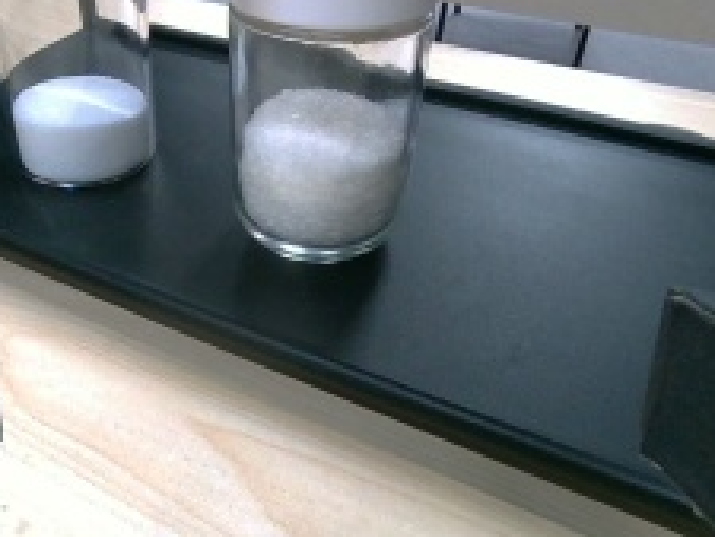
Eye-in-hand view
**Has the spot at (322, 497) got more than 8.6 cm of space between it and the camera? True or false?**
True

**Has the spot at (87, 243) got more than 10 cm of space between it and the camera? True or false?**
True

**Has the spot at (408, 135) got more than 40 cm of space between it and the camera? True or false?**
False

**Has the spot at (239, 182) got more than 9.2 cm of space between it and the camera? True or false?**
True

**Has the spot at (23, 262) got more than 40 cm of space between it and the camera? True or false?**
False

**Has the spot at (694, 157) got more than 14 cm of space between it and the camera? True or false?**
True

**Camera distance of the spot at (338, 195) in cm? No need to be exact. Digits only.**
21

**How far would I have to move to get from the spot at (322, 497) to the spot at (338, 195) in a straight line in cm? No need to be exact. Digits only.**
9

